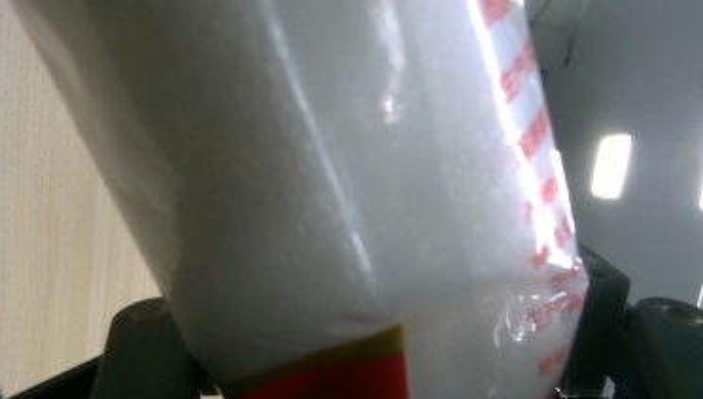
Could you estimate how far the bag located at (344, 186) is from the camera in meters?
Its depth is about 0.055 m.

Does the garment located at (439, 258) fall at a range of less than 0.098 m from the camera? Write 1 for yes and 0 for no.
I'd need a view that shows the garment, and this one doesn't.

